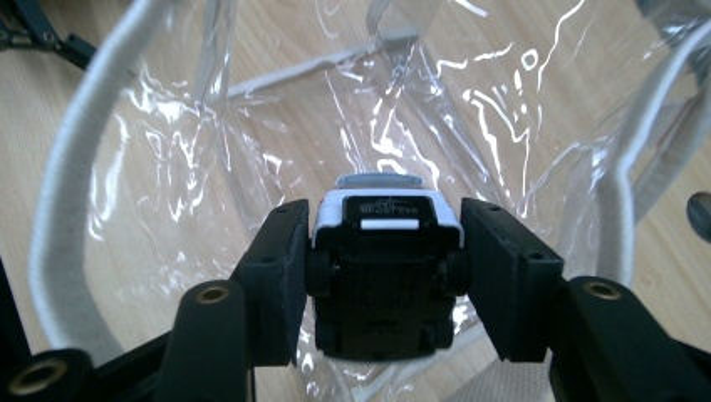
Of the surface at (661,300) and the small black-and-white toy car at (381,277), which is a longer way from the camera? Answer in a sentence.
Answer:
I think the surface at (661,300).
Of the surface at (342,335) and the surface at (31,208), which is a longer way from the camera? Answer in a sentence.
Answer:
I think the surface at (31,208).
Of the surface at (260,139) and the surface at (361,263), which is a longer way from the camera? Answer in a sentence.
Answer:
I think the surface at (260,139).
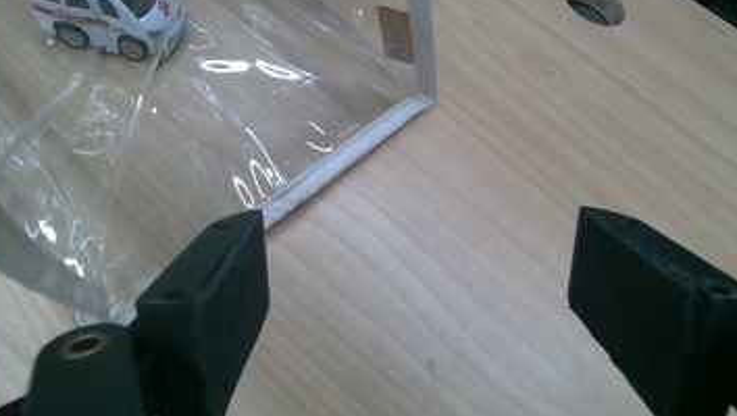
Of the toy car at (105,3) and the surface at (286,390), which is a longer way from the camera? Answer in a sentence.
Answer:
I think the toy car at (105,3).
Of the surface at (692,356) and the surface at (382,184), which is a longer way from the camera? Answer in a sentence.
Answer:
I think the surface at (382,184).
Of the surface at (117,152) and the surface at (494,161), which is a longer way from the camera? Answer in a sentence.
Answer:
I think the surface at (494,161).
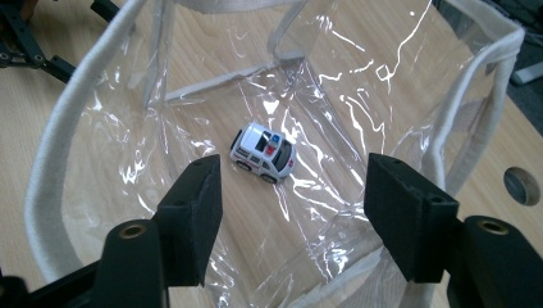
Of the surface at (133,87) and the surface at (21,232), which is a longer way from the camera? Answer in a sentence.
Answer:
I think the surface at (133,87).
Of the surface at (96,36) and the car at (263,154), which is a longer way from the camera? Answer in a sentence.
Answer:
I think the surface at (96,36).
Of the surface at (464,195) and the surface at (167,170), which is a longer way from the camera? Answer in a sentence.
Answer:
I think the surface at (464,195).
